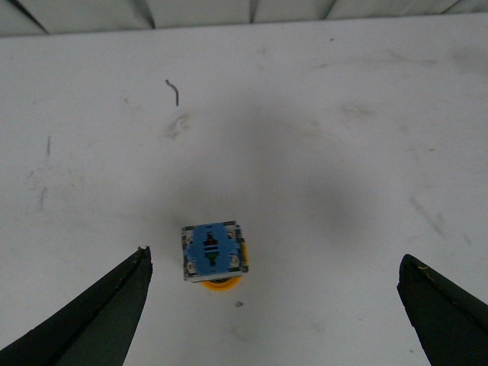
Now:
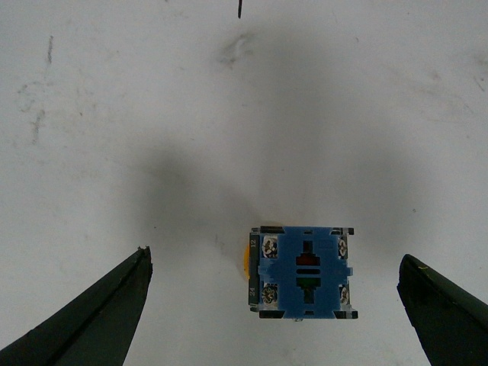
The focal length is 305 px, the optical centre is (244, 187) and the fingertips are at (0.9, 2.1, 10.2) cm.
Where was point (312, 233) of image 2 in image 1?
[212, 227]
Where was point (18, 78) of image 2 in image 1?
[27, 168]
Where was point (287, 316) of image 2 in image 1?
[200, 277]
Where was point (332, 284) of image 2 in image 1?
[225, 253]
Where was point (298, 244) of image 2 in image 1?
[204, 234]
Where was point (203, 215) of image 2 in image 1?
[164, 241]
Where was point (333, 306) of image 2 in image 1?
[227, 266]
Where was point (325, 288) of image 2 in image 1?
[222, 256]
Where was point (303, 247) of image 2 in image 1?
[207, 235]
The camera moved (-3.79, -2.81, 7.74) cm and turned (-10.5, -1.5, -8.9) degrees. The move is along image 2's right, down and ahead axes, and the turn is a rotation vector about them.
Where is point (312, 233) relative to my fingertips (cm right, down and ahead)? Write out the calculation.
In image 1: (212, 227)
Lens distortion: small
Without the rotation = (212, 227) rotated by (10.5, 1.5, 8.9) degrees = (219, 166)
Shift in x = 219 − 312 = -93 px
Pixels from centre = 219 − 244 = -25 px
Depth = (focal length × move right − pixels from centre × move ahead) / shift = (305 × (-3.79) − (-25) × 7.74) / (-93) = (-1155.95 − (-193.5)) / (-93) = -962.45 / (-93) = 10.3 cm
Right of the camera = (x − centre x) × depth / focal length = (312 − 244) × 10.3 / 305 = 2.3 cm
Down from the camera = (y − centre y) × depth / focal length = (233 − 187) × 10.3 / 305 = 1.6 cm
From the fingertips = (right, down, depth) − fingertips = (2.3, 1.6, 10.3) − (0.9, 2.1, 10.2) = (1.4, -0.5, 0.1) cm
Between the fingers? yes
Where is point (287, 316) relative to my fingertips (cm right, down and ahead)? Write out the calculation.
In image 1: (200, 277)
Lens distortion: small
Without the rotation = (200, 277) rotated by (10.5, 1.5, 8.9) degrees = (201, 212)
Shift in y = 212 − 316 = -104 px
Pixels from centre = 212 − 187 = 25 px
Depth = (focal length × move down − pixels from centre × move ahead) / shift = (305 × (-2.81) − 25 × 7.74) / (-104) = (-857.05 − 193.5) / (-104) = -1050.55 / (-104) = 10.1 cm
Right of the camera = (x − centre x) × depth / focal length = (287 − 244) × 10.1 / 305 = 1.4 cm
Down from the camera = (y − centre y) × depth / focal length = (316 − 187) × 10.1 / 305 = 4.3 cm
From the fingertips = (right, down, depth) − fingertips = (1.4, 4.3, 10.1) − (0.9, 2.1, 10.2) = (0.5, 2.2, -0.1) cm
Between the fingers? no
